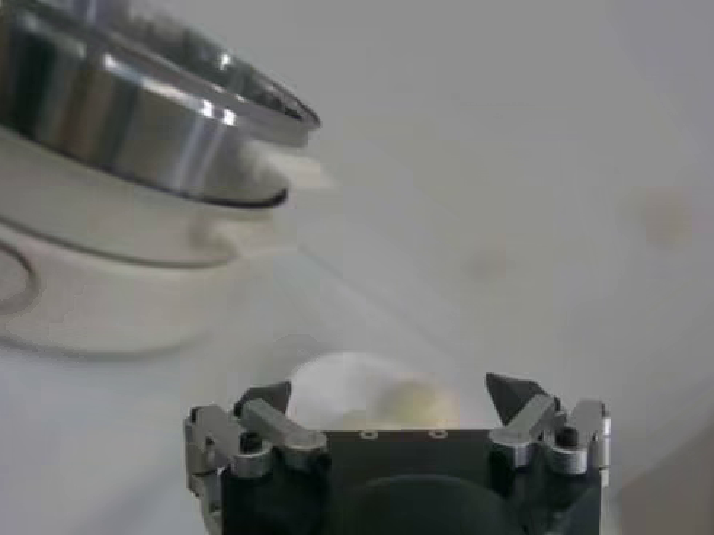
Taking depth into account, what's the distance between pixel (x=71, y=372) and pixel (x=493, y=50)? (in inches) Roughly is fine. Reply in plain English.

In the real scene, pixel (x=71, y=372) and pixel (x=493, y=50) are separated by 23 inches, point to point.

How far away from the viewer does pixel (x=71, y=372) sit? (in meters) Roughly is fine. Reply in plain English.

The depth of pixel (x=71, y=372) is 0.33 meters.

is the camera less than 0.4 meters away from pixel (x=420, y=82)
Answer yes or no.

No

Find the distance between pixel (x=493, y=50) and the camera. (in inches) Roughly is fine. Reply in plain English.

From the lens, pixel (x=493, y=50) is about 25 inches away.

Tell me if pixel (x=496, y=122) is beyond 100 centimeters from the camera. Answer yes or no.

No

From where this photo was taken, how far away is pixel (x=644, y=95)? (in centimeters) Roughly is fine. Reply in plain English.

Looking through the camera, pixel (x=644, y=95) is about 57 centimeters away.

